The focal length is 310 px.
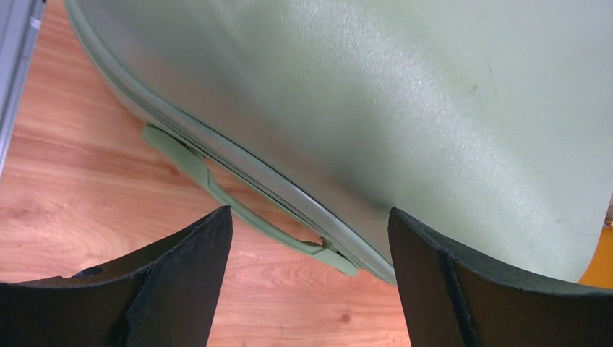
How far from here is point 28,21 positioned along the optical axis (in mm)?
231

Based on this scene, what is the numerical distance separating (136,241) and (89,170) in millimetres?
70

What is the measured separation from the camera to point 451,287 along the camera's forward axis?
0.083 metres

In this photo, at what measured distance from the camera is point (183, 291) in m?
0.093

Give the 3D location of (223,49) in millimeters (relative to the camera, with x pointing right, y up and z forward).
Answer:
(-33, 47, 114)

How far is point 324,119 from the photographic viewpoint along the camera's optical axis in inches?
5.12

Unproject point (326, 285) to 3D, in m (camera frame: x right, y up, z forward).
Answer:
(0.017, -0.131, 0.375)

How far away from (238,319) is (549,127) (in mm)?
307

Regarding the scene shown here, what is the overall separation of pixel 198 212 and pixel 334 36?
0.757ft

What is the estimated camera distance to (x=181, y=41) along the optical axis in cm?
11.5

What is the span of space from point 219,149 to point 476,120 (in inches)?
4.98

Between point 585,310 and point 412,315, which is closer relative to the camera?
point 585,310

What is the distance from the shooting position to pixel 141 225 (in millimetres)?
272

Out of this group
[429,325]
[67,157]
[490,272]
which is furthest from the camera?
[67,157]

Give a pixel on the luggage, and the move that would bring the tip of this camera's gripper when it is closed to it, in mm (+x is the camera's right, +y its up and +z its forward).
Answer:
(434,108), offset (54, 47, -14)

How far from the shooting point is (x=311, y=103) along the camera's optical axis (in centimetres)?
12.7

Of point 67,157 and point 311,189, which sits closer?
point 311,189

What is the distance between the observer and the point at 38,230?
235 millimetres
